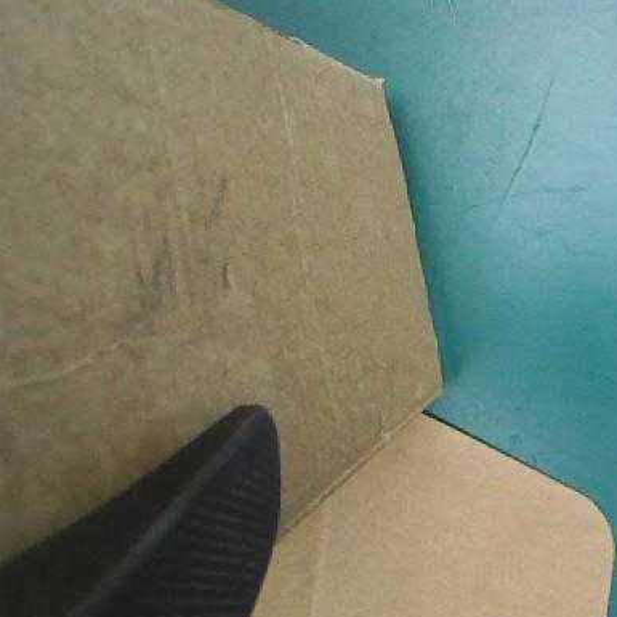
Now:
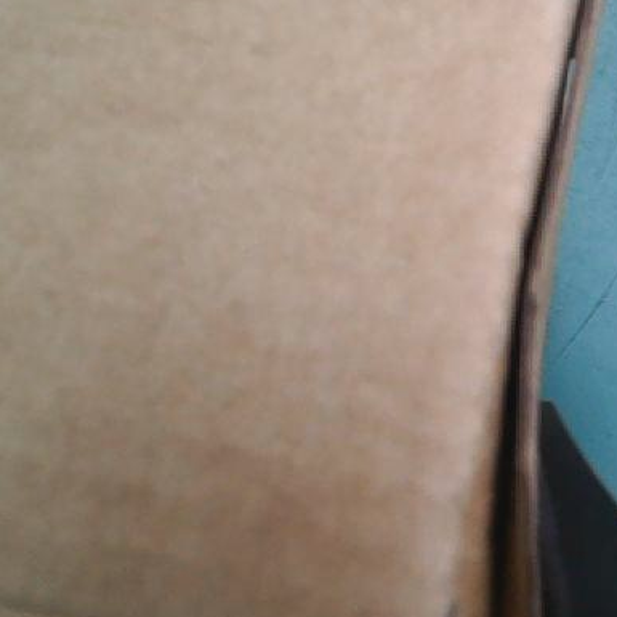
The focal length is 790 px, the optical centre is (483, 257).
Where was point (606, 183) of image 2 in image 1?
[516, 4]
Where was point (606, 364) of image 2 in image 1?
[555, 185]
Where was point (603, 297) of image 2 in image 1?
[538, 120]
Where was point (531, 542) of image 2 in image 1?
on the gripper
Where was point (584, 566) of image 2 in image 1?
on the gripper
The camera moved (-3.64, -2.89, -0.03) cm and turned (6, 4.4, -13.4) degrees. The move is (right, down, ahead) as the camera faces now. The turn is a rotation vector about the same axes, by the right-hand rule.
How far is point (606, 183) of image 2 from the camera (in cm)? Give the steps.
Same point in image 1: (516, 4)
Lens distortion: small
Corrected for the turn = (516, 4) rotated by (-6, -4.4, 13.4) degrees = (502, 99)
Parallax in x = 502 − 606 = -104 px
Pixels from centre = 502 − 483 = 19 px
Depth = (focal length × move right − pixels from centre × move ahead) / parallax = (790 × (-3.64) − 19 × (-0.03)) / (-104) = (-2875.6 − (-0.57)) / (-104) = -2875.03 / (-104) = 27.6 cm
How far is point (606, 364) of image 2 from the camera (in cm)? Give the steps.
Same point in image 1: (555, 185)
Lens distortion: small
Corrected for the turn = (555, 185) rotated by (-6, -4.4, 13.4) degrees = (499, 279)
Parallax in x = 499 − 606 = -107 px
Pixels from centre = 499 − 483 = 16 px
Depth = (focal length × move right − pixels from centre × move ahead) / parallax = (790 × (-3.64) − 16 × (-0.03)) / (-107) = (-2875.6 − (-0.48)) / (-107) = -2875.12 / (-107) = 26.9 cm
